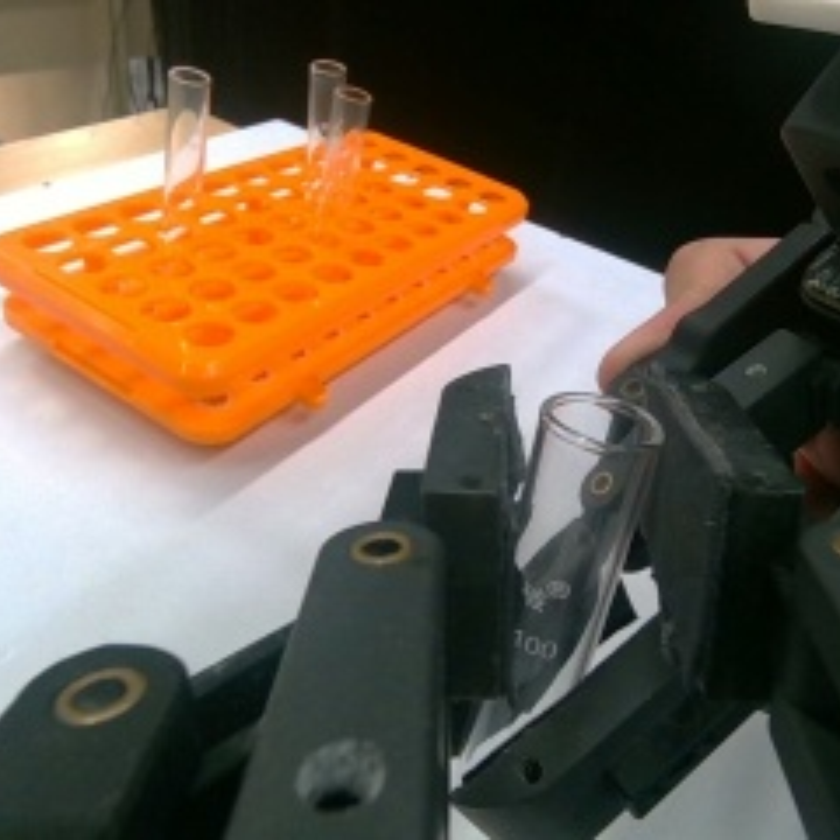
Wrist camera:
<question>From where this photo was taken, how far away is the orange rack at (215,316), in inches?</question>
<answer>11.1</answer>
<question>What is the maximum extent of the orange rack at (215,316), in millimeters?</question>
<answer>235</answer>
